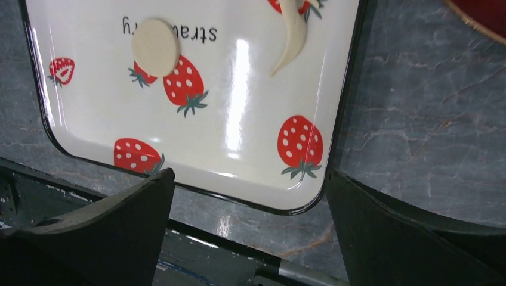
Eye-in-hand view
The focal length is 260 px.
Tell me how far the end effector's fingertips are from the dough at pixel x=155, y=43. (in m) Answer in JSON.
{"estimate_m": 0.183}
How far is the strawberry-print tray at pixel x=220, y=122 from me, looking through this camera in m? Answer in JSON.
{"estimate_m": 0.262}
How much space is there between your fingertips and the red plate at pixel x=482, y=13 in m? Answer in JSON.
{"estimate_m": 0.190}
